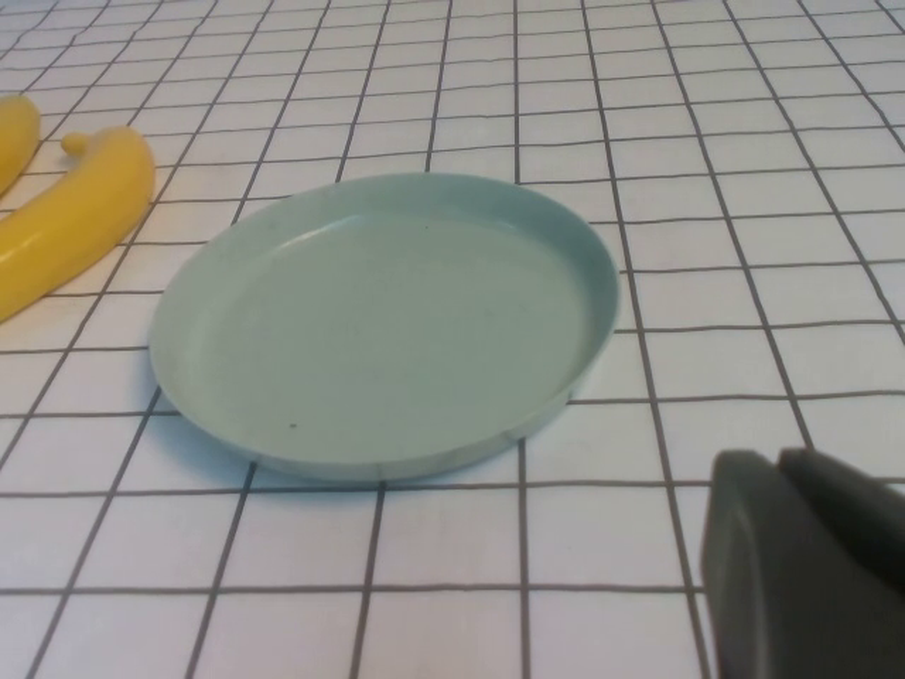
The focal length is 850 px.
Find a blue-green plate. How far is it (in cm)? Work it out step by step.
Position in the image: (383, 303)
Edge pixels: (152, 327), (612, 327)
Span in pixels = 612 - 152 = 460 px
Real span ≈ 18.5 cm
Depth = focal length × real span / span in pixels = 850 × 18.5 / 460 = 34.2 cm
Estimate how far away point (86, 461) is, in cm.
32.4
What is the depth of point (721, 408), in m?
0.317
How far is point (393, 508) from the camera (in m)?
0.294
